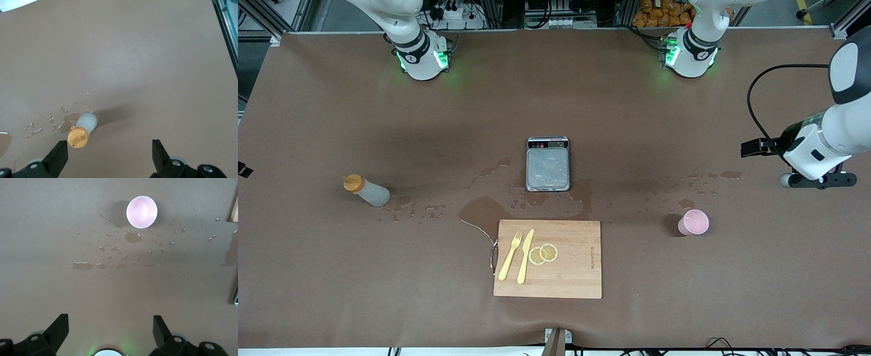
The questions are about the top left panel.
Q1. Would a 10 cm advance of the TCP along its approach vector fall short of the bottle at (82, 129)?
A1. Yes.

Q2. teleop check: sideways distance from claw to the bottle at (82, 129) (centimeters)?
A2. Left: 8.7 cm.

